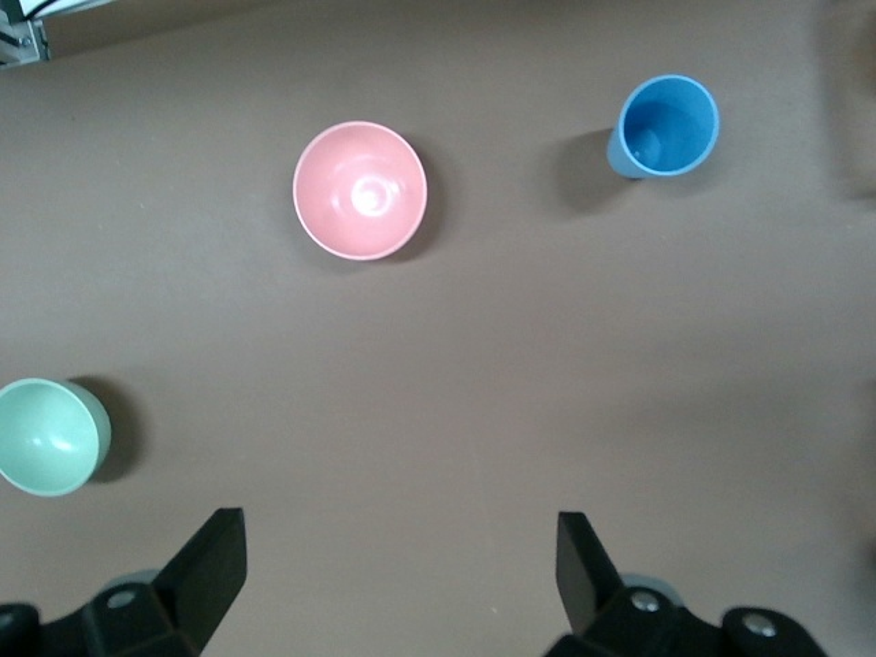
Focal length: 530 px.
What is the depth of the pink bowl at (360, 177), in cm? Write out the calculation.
Actual span ~ 13.7 cm
Edge pixels: (359, 122), (359, 259)
Span in pixels = 259 - 122 = 137 px
Depth = focal length * actual span / span in pixels = 530 * 13.7 / 137 = 53.0 cm
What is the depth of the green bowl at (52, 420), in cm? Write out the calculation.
Actual span ~ 13.8 cm
Edge pixels: (55, 381), (55, 496)
Span in pixels = 496 - 381 = 115 px
Depth = focal length * actual span / span in pixels = 530 * 13.8 / 115 = 63.6 cm
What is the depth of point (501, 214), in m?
0.575
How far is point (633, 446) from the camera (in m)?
0.597
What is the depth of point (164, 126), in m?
0.590
